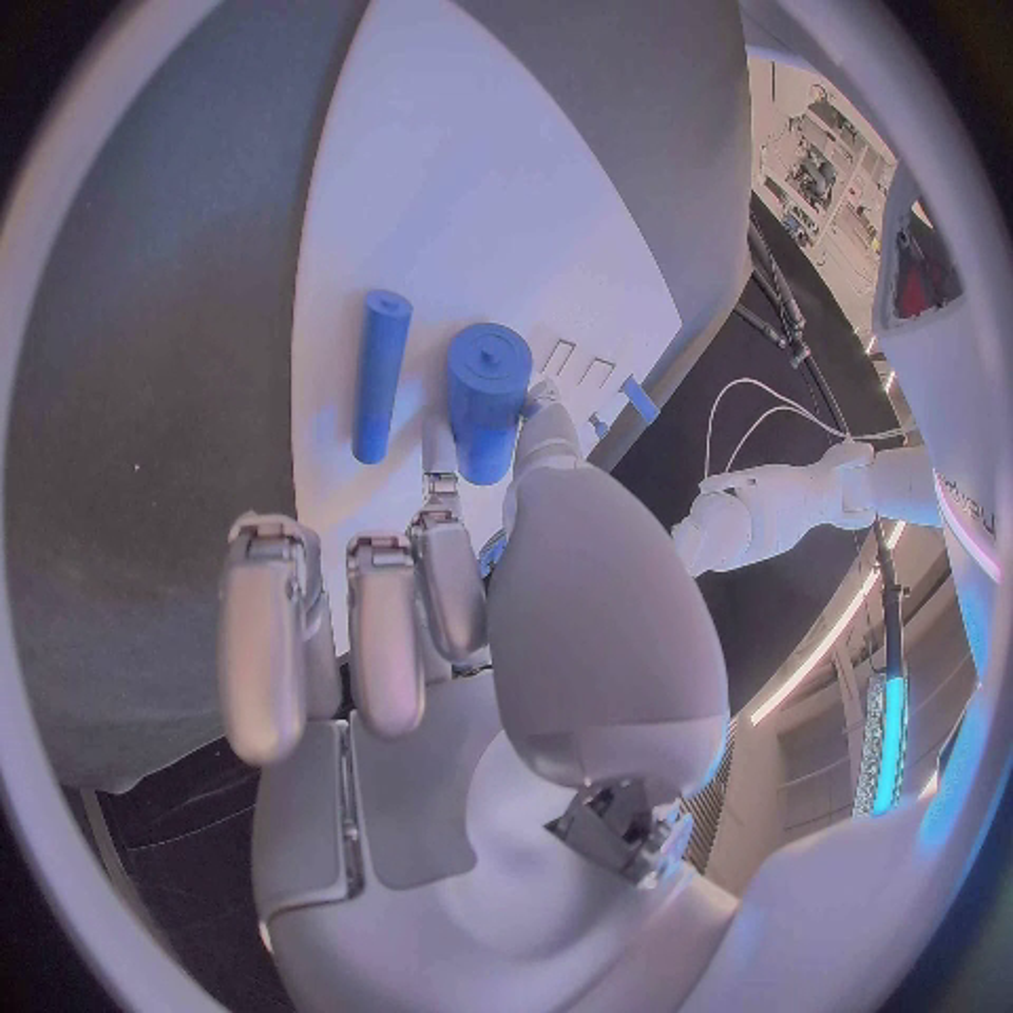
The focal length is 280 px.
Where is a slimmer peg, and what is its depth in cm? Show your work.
Position in the image: (380, 374)
Opposite edges: (366, 463), (391, 292)
Apparent size = sqrt((391 - 366)^2 + (463 - 292)^2) = 173 px
Actual size: about 4.9 cm
Depth = focal length * actual size / apparent size = 280 * 4.9 / 173 = 7.9 cm
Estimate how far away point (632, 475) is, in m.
0.759
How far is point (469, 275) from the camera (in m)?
0.088
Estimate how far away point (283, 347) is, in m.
0.065
